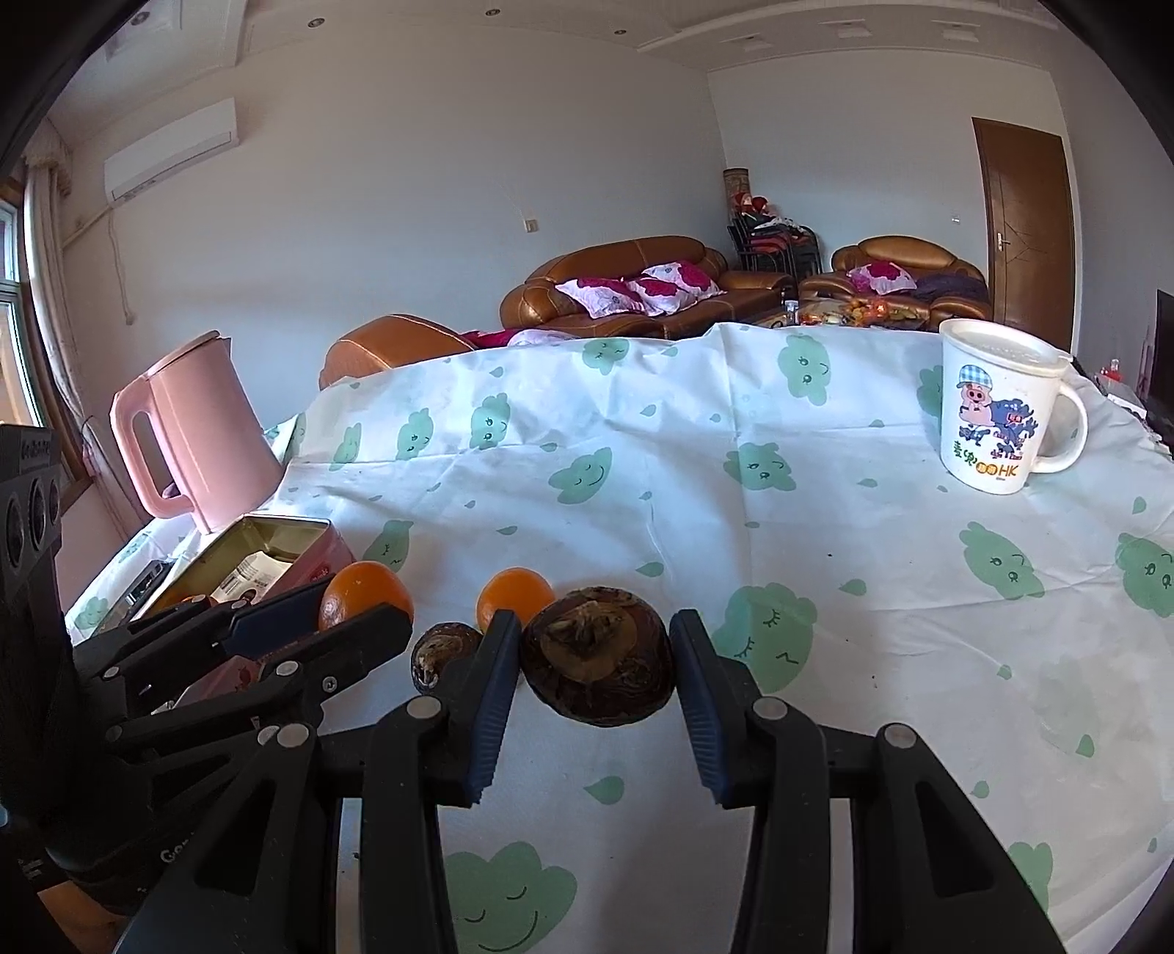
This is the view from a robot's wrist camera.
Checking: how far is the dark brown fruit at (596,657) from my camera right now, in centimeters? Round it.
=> The z-distance from the camera to the dark brown fruit at (596,657) is 10 cm.
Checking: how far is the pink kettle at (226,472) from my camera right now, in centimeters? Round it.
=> The z-distance from the camera to the pink kettle at (226,472) is 39 cm.
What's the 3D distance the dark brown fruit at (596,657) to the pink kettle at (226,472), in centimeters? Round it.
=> The distance from the dark brown fruit at (596,657) to the pink kettle at (226,472) is 51 cm.
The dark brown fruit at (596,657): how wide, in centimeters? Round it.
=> The dark brown fruit at (596,657) measures 4 cm across.
